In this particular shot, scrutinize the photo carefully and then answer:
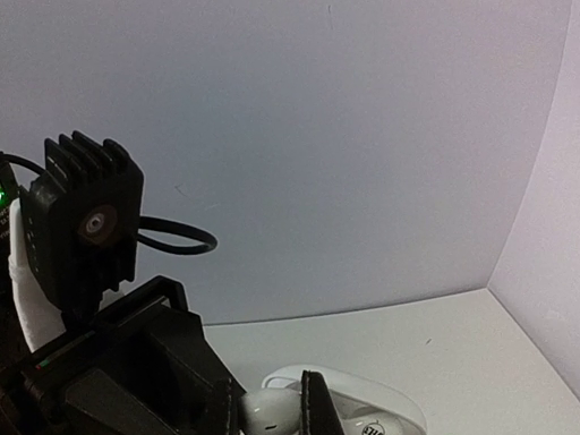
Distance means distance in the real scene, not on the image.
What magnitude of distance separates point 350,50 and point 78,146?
14.74 inches

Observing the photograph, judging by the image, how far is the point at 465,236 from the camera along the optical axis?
61.2 centimetres

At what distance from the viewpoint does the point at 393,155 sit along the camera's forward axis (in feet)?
1.622

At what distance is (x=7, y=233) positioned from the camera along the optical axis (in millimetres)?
163

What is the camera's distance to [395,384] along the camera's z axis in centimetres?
49.9

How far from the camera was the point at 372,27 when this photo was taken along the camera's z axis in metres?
0.400

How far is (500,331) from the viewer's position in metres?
0.596

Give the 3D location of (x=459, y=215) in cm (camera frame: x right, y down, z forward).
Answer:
(27.0, -0.1, 58.2)

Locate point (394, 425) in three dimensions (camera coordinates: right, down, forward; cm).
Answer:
(3.1, 6.0, 9.9)

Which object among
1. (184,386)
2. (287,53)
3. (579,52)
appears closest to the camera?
(184,386)

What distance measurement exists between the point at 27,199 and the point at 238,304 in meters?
0.483

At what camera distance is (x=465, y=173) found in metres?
0.543

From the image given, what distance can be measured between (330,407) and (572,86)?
2.078 feet

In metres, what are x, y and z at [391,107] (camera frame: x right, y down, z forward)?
(0.126, -0.135, 0.457)

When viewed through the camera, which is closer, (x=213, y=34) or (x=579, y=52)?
(x=213, y=34)

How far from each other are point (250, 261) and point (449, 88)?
1.152 feet

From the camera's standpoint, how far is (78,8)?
313mm

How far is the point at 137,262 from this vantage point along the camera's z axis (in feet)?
1.583

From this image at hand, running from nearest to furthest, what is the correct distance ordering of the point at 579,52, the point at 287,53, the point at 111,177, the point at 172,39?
the point at 111,177, the point at 172,39, the point at 287,53, the point at 579,52

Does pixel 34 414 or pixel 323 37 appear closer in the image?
pixel 34 414

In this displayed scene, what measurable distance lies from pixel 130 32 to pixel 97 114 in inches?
3.80

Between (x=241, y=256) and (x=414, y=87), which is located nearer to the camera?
(x=414, y=87)

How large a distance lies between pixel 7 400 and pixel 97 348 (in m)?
0.044
